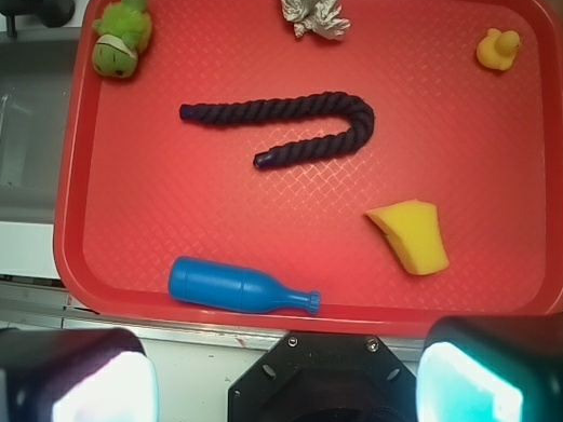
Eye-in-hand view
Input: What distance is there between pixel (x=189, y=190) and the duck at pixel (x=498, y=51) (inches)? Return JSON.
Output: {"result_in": 11.1}
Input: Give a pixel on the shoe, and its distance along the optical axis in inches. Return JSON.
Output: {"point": null, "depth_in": null}
